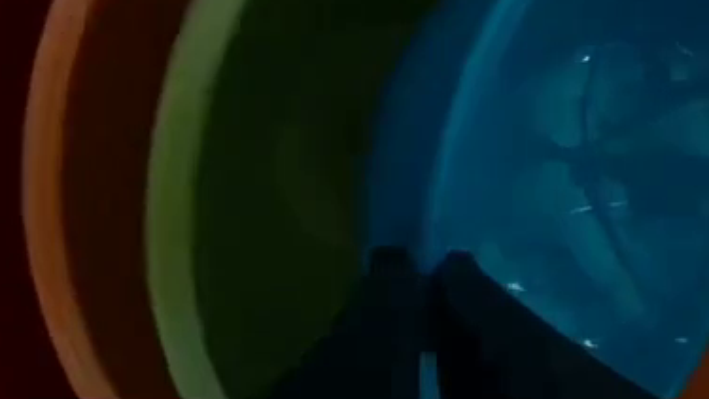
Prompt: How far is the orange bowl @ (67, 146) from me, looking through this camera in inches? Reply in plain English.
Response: The distance between the lens and the orange bowl @ (67, 146) is 4.7 inches.

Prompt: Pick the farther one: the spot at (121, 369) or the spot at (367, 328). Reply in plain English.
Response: Of the two, the spot at (121, 369) and the spot at (367, 328), the farther is the spot at (121, 369).

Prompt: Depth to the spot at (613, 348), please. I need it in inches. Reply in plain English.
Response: From the viewpoint of this photo, the spot at (613, 348) is 6.6 inches away.

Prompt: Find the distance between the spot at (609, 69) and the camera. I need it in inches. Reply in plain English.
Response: The spot at (609, 69) appears at a camera distance of 6.7 inches.

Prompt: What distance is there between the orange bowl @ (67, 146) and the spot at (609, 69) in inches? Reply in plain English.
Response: The distance separating the orange bowl @ (67, 146) and the spot at (609, 69) is roughly 5.6 inches.

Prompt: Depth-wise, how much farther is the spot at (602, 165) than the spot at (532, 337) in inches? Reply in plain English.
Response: From the viewpoint, the spot at (602, 165) is farther than the spot at (532, 337) by approximately 4.1 inches.

